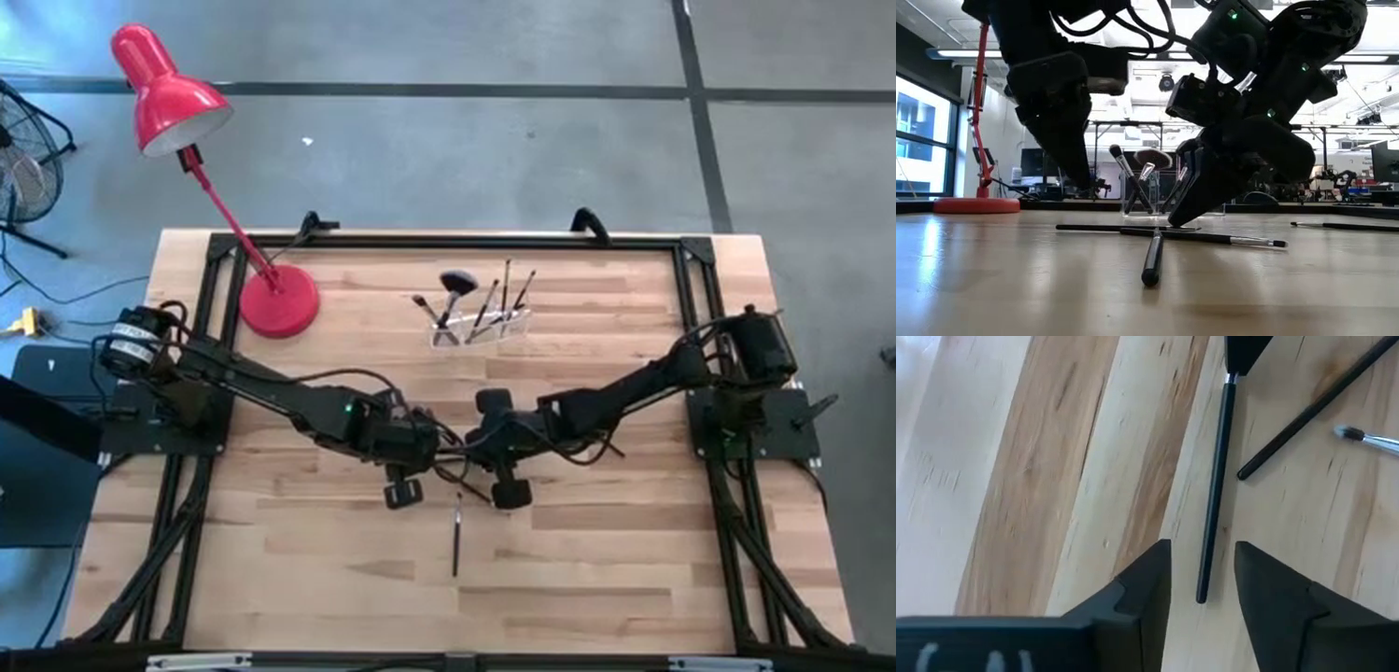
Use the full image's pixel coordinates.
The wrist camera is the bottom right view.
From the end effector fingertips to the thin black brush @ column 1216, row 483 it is 4.9 cm.
